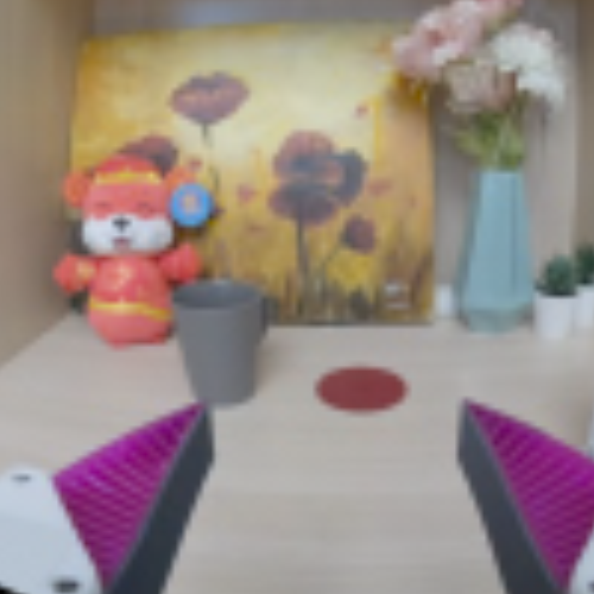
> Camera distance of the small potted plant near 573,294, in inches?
22.6 inches
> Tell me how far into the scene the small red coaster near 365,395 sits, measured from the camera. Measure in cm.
50.0 centimeters
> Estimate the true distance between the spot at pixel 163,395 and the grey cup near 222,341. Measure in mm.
105 millimeters
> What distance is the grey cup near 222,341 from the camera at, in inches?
17.9 inches
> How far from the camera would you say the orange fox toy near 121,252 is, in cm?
58.5 centimeters
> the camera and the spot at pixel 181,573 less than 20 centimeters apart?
No
